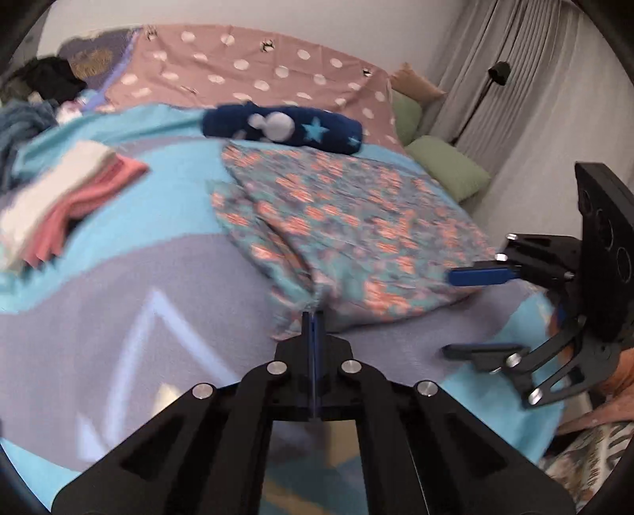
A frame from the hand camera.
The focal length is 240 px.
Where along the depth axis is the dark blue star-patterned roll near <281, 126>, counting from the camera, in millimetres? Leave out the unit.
442
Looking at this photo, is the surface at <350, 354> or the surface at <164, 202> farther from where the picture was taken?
surface at <164, 202>
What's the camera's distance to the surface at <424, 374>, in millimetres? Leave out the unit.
145
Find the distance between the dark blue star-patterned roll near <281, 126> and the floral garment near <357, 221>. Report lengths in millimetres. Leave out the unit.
317
